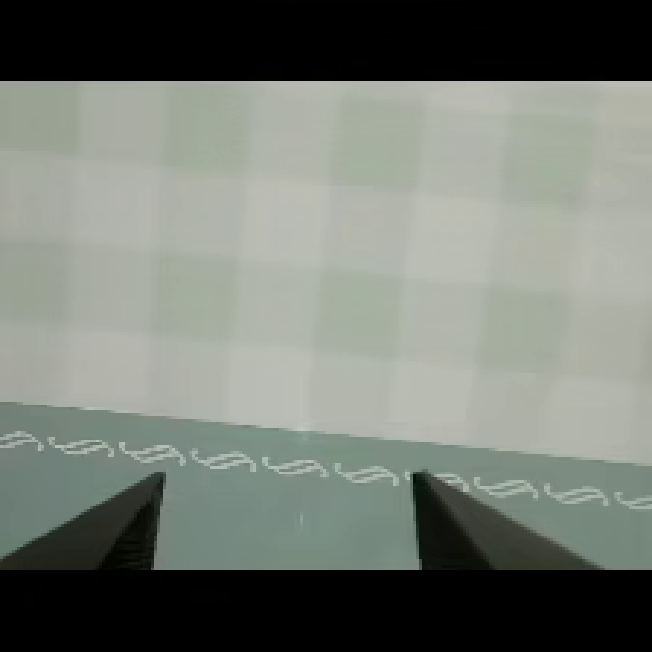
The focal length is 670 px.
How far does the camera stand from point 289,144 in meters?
0.31

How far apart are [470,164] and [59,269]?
0.20 metres

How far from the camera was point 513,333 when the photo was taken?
1.040 feet

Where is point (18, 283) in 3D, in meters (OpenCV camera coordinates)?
(-0.125, -0.038, 0.315)

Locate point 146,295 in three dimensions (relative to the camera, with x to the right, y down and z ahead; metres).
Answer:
(-0.064, -0.033, 0.316)

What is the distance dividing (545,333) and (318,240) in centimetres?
11.6

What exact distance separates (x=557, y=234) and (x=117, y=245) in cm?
20.5

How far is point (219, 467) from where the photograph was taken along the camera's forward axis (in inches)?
12.83

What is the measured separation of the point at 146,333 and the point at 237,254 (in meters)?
0.06

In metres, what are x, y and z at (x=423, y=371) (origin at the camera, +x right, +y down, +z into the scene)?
(0.067, 0.003, 0.319)

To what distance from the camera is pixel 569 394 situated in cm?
32.0

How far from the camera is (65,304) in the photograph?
1.039 ft

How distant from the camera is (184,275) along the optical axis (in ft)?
1.03

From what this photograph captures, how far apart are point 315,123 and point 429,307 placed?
10.0 centimetres

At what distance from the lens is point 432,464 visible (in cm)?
32.4

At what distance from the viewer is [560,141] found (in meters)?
0.31

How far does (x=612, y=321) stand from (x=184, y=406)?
0.680 feet

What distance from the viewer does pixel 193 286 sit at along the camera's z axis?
316 millimetres
